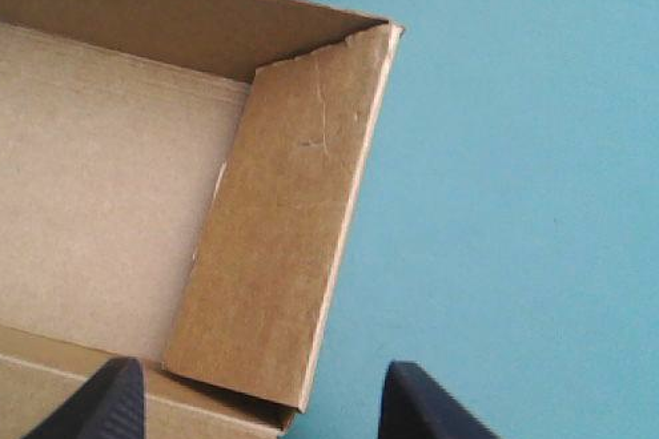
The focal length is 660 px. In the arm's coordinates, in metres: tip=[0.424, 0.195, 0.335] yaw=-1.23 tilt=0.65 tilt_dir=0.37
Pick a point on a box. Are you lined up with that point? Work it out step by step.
Box: at (97, 154)
Spot straight below the gripper: (263, 418)
Offset right in the picture ≈ -0.100 m
Offset up in the picture ≈ 0.150 m
Picture right, in the arm's axes = (cos(yaw), sin(yaw)) = (cos(-1.23), sin(-1.23)) = (0.334, -0.942)
Picture up, in the arm's axes = (-sin(yaw), cos(yaw)) = (0.942, 0.334)
Move = offset right × picture right + offset up × picture up = -0.100 × (0.334, -0.942) + 0.150 × (0.942, 0.334) = (0.108, 0.144) m
New position = tip + move = (0.424, 0.195) + (0.108, 0.144) = (0.532, 0.339) m
Length of the move = √(0.108² + 0.144²) = 0.180 m
Lined up (within 0.02 m)? 0.180 ≥ 0.02, so no
